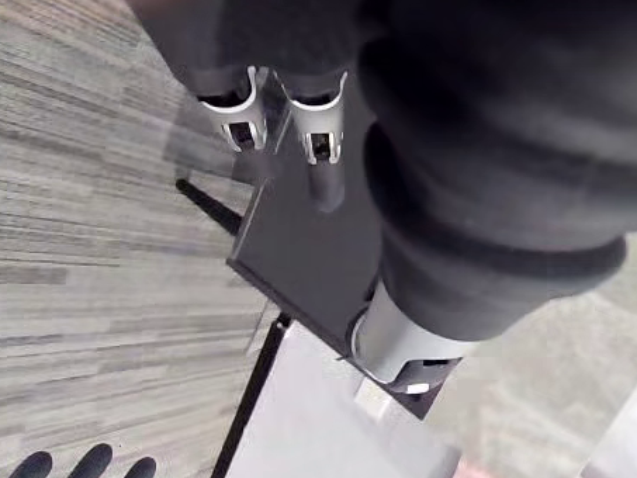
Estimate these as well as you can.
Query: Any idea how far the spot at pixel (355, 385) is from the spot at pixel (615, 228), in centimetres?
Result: 100.1 cm
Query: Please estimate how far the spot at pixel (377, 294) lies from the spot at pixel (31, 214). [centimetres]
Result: 71.8 cm
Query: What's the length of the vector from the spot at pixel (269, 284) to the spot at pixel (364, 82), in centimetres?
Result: 52.6 cm
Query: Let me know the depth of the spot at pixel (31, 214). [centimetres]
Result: 67.7 cm
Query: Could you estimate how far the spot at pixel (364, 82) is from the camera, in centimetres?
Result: 6.3 cm
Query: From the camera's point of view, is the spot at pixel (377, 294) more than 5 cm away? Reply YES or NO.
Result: YES
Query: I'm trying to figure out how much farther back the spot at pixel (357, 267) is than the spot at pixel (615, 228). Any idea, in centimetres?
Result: 43.1 cm
